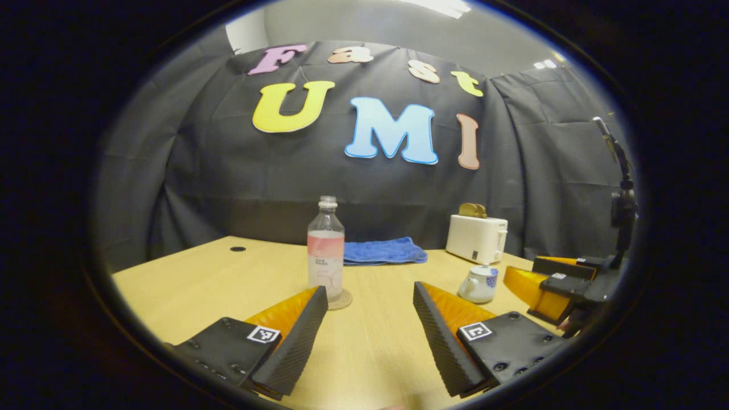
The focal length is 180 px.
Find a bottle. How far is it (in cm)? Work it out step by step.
Pixel: (326, 250)
Edges: (307, 248), (343, 248)
Apparent size = 343 - 307 = 36 px
Physical size: about 5.8 cm
Distance from the camera = focal length * physical size / apparent size = 180 * 5.8 / 36 = 29.0 cm
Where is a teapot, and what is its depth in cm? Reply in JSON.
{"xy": [479, 283], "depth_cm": 26.6}
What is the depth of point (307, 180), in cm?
62.3
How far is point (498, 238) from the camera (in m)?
0.48
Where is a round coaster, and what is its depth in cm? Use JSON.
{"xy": [342, 300], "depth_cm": 29.9}
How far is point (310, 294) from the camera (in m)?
0.12
